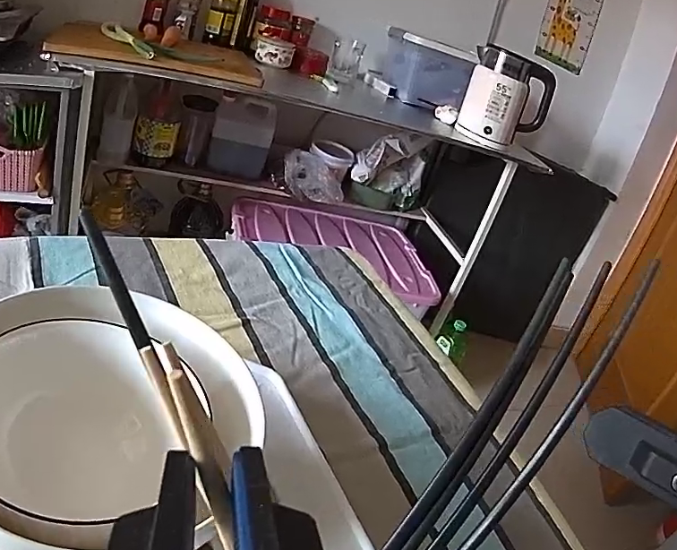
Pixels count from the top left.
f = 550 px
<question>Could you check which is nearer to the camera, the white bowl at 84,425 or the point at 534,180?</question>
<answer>The white bowl at 84,425</answer>
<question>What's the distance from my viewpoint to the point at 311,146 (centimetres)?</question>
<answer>164.2 centimetres</answer>
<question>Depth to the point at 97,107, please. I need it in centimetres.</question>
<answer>122.3 centimetres</answer>
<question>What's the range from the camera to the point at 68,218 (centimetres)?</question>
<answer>108.2 centimetres</answer>
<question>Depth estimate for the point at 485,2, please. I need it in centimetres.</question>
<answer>152.9 centimetres</answer>
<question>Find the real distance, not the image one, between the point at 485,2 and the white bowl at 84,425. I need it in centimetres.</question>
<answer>169.7 centimetres</answer>
